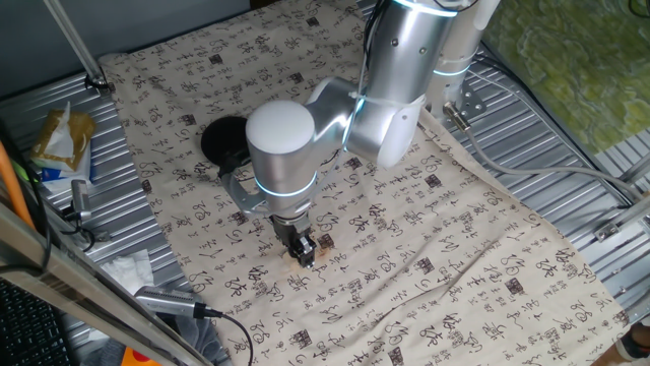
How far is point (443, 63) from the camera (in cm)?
105.2
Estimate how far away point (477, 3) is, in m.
0.889
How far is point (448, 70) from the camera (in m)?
1.068
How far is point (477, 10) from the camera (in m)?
0.904
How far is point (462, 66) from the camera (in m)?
1.066
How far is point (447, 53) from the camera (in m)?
1.024
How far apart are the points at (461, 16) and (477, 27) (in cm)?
4.7
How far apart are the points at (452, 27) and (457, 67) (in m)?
0.115
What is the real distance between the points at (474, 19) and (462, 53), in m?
0.098
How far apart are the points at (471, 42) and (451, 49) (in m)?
0.043
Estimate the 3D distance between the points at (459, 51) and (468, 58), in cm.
4.7
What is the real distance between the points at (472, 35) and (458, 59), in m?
0.071
